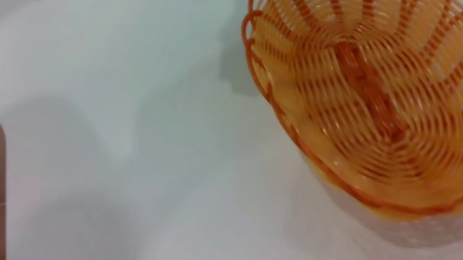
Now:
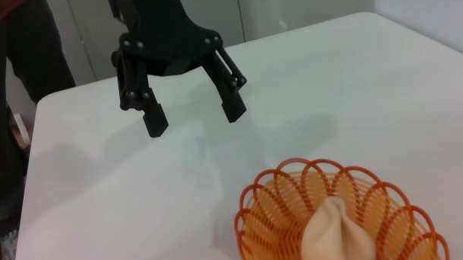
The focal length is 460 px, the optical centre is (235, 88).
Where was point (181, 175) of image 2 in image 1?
out of view
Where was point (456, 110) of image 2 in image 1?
out of view
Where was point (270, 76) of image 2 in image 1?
out of view
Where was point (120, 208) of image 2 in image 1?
[98, 6]
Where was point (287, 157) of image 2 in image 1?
out of view
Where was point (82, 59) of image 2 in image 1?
out of view
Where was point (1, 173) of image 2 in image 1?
out of view
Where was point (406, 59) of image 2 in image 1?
out of view
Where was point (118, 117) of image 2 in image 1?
out of view
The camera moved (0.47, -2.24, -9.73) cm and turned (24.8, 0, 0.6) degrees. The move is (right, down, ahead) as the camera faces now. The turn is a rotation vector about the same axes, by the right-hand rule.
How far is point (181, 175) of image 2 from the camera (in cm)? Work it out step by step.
In image 1: out of view, so can't triangulate
Depth ≈ 50.2 cm
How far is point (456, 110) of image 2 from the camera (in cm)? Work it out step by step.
In image 1: out of view, so can't triangulate
Depth ≈ 52.7 cm
